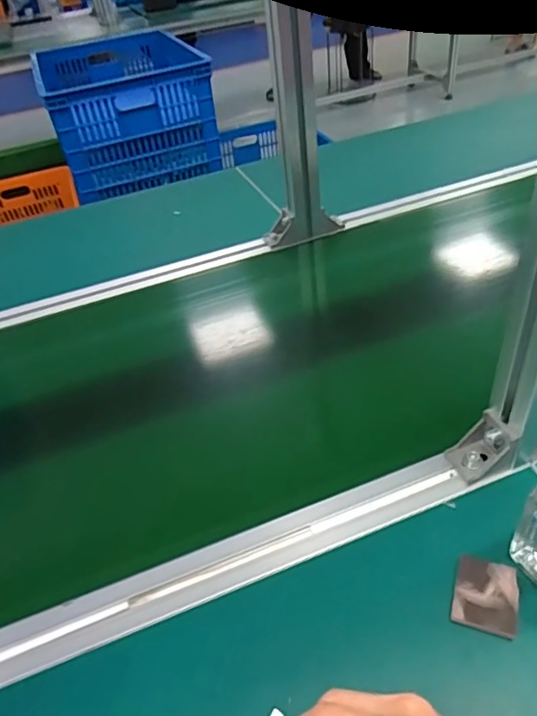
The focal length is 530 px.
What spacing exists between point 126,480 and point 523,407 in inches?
24.98

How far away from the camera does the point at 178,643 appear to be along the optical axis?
0.36 meters

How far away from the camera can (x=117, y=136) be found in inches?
56.03

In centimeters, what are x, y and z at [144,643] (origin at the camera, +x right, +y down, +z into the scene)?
(-8.5, 19.6, 36.6)

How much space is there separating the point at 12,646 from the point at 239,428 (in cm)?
56.3

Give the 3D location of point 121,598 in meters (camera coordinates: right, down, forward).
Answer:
(-0.107, 0.175, 0.390)

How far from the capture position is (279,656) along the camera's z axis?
34.9 cm

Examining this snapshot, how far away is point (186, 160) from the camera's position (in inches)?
60.12

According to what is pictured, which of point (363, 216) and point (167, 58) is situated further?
point (167, 58)

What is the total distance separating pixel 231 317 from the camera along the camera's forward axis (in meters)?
0.83

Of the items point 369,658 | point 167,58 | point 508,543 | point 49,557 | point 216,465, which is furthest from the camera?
point 167,58

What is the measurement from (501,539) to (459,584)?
4.9cm

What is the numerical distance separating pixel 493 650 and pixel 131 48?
2.08 meters

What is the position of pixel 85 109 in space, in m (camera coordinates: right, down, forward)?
(-0.468, -0.638, 1.371)

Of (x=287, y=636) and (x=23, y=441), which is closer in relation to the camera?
(x=287, y=636)

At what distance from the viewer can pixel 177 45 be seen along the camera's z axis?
5.602 ft

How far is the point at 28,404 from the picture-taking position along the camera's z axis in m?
0.70

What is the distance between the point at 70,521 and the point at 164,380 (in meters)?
0.25

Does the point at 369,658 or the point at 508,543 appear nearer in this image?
the point at 369,658

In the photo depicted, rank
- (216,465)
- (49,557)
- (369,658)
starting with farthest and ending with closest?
(216,465) → (49,557) → (369,658)

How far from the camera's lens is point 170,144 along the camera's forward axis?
148.1cm

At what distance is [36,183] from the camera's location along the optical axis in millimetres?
1898

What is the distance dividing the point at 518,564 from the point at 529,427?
10.0 cm
